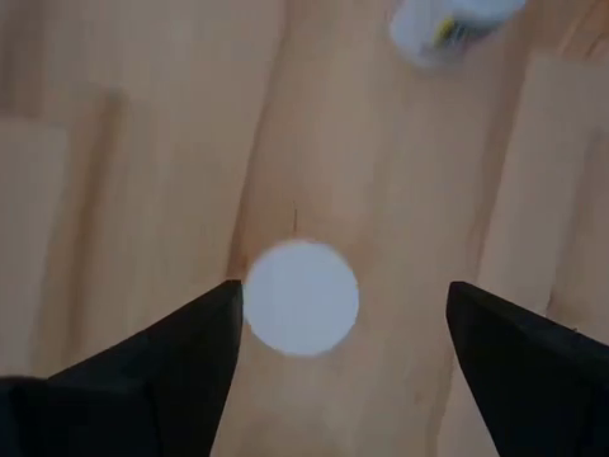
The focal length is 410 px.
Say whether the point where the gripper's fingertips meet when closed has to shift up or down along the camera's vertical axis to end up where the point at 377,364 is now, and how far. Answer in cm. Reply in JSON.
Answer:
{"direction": "down", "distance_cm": 5.6}

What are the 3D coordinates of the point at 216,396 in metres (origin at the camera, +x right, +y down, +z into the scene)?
(-0.018, 0.034, 0.084)

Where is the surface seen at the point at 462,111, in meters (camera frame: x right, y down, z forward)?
(0.088, -0.065, 0.225)

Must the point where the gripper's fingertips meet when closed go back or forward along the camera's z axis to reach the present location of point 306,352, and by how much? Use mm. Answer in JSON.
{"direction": "forward", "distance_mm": 48}

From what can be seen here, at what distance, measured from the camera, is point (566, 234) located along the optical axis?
9.14 inches

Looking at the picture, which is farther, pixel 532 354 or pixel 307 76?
pixel 307 76

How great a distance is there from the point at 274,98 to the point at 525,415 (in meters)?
0.187

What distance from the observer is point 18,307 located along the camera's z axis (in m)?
0.216

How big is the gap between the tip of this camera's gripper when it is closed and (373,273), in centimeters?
12.0

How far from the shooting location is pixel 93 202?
0.216 metres

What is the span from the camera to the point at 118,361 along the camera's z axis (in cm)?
6.4

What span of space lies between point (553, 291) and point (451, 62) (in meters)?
0.143

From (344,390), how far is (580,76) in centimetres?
22.3

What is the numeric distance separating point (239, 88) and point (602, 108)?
206mm

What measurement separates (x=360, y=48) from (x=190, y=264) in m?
0.148

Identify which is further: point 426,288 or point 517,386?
point 426,288

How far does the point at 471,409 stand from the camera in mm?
233

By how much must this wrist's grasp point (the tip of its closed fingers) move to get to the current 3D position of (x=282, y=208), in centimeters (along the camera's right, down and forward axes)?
(-2.5, -3.1, 11.3)

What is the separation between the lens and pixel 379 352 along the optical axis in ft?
0.750

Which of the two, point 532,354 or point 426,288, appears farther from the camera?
point 426,288

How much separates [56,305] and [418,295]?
0.194 metres

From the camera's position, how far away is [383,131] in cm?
22.4

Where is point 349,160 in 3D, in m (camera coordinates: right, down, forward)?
(0.025, -0.037, 0.223)

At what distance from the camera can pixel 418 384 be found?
0.757 feet

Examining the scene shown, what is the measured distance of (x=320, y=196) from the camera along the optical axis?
0.223 meters

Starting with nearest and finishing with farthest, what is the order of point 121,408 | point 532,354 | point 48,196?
point 121,408 → point 532,354 → point 48,196

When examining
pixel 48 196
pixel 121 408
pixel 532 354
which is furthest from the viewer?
pixel 48 196
